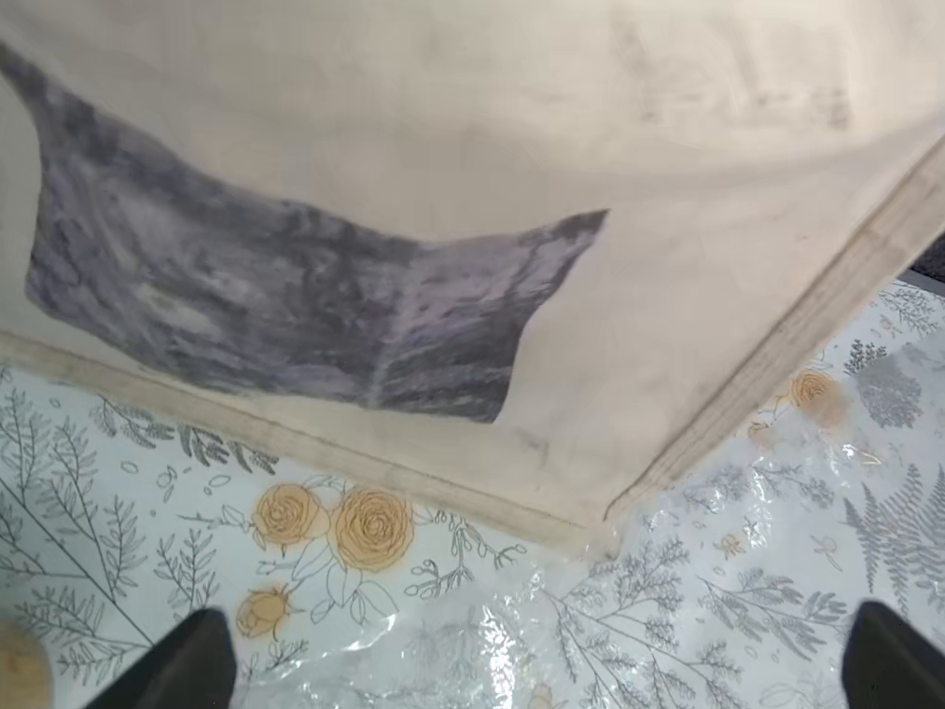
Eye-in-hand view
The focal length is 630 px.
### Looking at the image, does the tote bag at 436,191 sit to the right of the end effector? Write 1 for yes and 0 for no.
0

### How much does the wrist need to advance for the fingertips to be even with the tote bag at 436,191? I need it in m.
0.035 m

